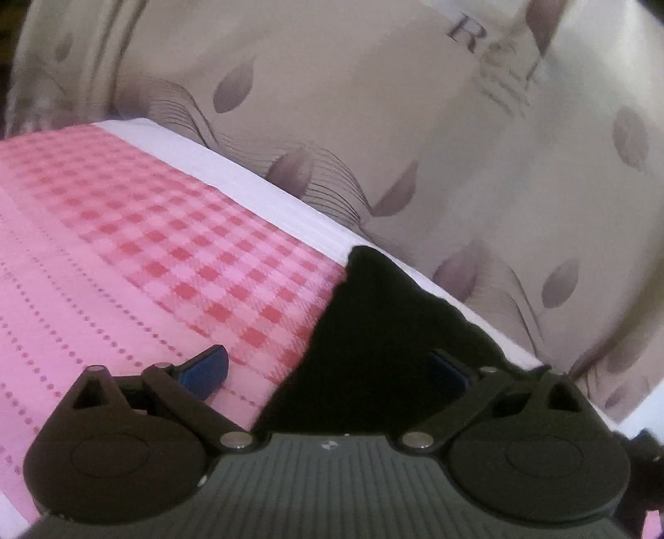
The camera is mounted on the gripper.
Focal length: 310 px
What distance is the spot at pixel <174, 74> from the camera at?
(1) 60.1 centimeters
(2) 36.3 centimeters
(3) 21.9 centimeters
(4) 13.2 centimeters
(2) 36.3 centimeters

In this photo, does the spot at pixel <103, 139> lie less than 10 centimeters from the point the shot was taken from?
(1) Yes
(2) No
(2) No

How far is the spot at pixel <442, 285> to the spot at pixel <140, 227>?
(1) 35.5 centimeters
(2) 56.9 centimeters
(1) 35.5 centimeters

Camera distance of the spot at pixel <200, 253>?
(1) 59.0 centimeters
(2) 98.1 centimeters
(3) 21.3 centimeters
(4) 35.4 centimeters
(3) 21.3 centimeters

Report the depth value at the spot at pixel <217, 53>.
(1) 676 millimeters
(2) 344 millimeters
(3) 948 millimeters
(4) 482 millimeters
(2) 344 millimeters

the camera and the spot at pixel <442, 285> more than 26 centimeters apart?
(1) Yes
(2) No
(1) Yes

